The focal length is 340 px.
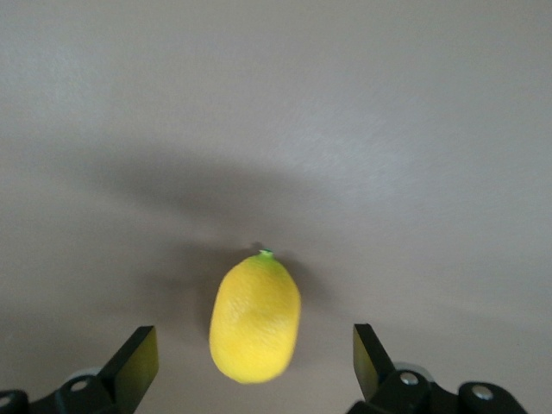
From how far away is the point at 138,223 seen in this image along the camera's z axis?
9.98 inches

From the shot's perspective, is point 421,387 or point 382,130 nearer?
point 421,387

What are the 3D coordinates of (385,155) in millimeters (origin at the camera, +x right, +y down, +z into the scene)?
(78, -38, 243)

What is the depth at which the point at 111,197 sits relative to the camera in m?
0.252

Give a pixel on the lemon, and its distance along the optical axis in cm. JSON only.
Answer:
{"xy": [255, 318], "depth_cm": 21.1}

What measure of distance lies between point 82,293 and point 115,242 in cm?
5.0

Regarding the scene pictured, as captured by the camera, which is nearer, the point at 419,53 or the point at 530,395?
the point at 419,53

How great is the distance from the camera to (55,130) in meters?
0.247

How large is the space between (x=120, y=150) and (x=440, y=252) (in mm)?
251

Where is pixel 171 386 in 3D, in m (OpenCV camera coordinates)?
(-0.087, 0.145, 0.268)

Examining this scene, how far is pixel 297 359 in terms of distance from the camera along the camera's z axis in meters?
0.263

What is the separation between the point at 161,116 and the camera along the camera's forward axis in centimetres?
24.4

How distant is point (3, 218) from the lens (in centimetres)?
25.6

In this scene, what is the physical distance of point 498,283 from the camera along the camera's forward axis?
0.824 ft

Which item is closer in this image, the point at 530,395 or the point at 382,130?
the point at 382,130

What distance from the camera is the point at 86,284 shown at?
260 mm

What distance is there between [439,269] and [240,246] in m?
0.152

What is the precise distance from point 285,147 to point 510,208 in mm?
172
